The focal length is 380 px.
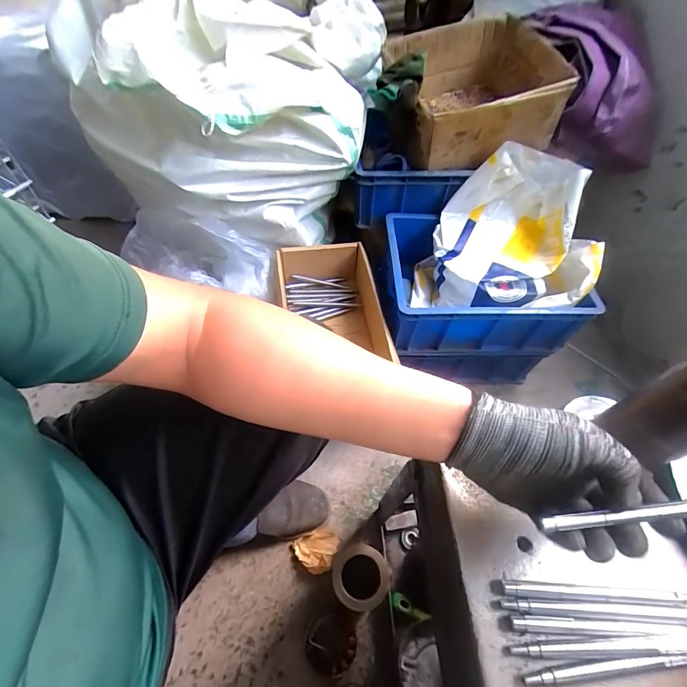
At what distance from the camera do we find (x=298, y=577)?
690 mm

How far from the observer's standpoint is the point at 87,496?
312 millimetres

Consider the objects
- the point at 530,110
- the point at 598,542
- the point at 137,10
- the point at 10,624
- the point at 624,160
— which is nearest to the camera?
the point at 10,624

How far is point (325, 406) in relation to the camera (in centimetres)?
31.0

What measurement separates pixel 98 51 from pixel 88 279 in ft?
1.777

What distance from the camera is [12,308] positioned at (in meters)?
0.208

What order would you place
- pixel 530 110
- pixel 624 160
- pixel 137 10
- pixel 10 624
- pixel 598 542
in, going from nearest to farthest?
pixel 10 624, pixel 598 542, pixel 137 10, pixel 530 110, pixel 624 160

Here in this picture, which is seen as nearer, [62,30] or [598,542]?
[598,542]

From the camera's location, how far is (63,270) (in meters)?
0.229

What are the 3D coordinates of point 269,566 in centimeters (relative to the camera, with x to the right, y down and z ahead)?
(-13.8, 41.4, 70.1)

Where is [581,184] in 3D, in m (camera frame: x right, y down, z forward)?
(0.456, -0.304, 0.723)

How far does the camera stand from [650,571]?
0.332 metres

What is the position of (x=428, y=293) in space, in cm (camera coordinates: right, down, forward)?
(19.2, -11.3, 85.4)

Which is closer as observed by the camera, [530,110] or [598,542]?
[598,542]

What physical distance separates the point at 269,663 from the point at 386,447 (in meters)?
0.560

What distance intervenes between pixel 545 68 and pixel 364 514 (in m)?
0.927

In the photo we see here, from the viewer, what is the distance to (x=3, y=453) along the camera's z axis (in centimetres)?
21.0

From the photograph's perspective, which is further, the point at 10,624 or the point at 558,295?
the point at 558,295

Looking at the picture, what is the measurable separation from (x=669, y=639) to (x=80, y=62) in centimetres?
110.2

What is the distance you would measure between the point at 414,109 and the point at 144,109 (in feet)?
1.597

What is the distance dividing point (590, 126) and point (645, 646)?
93.2 centimetres

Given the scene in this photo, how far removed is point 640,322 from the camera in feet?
3.227

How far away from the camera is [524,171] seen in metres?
0.767
